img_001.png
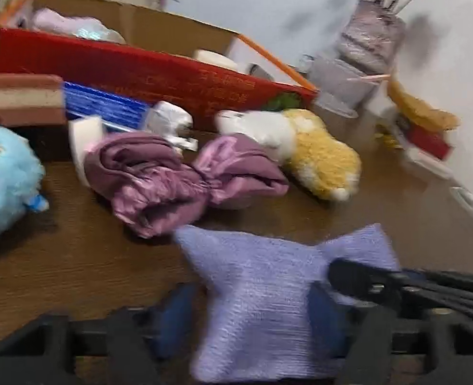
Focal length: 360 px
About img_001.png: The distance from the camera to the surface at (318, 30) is 98.4 centimetres.
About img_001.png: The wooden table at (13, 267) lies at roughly 15.3 centimetres from the camera.
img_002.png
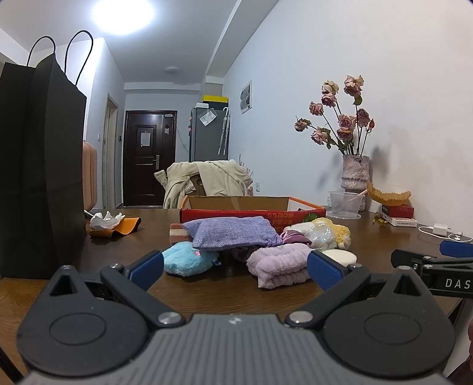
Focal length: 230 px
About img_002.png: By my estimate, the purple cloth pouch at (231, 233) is 31.6 centimetres from the camera.
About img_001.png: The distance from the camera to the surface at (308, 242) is 27.0 centimetres.
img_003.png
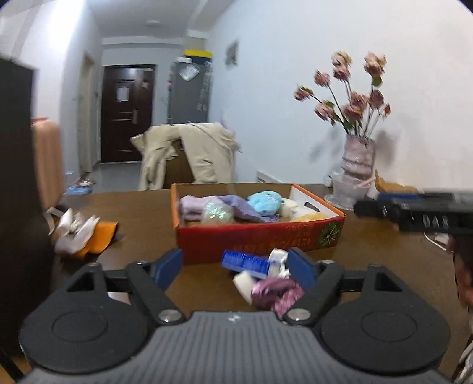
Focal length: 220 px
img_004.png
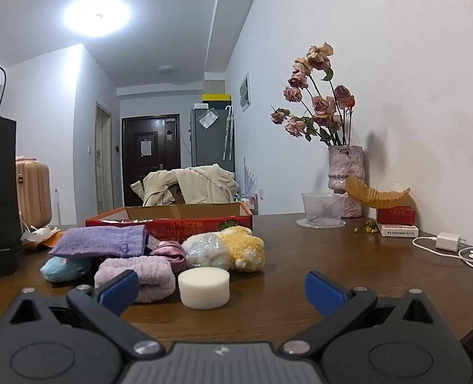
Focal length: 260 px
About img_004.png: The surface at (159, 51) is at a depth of 315.3 centimetres.
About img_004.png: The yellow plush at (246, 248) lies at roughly 35.6 centimetres from the camera.
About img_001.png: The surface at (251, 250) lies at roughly 17.9 centimetres from the camera.
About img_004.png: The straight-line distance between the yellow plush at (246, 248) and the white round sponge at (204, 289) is 11.3 centimetres.
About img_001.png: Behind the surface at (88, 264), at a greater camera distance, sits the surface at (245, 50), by 32.8 centimetres.
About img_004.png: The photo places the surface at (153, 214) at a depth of 66.6 centimetres.
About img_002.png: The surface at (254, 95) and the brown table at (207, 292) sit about 234.7 centimetres from each other.
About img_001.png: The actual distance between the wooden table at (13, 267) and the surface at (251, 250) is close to 12.4 centimetres.
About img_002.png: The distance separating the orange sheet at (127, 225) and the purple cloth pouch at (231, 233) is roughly 31.4 centimetres.
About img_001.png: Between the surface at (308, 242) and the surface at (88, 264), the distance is 16.4 centimetres.
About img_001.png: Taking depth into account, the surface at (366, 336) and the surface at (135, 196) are 14.2 centimetres apart.
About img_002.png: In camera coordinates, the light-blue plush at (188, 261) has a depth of 29.3 centimetres.
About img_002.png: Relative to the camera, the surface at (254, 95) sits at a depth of 228.6 centimetres.
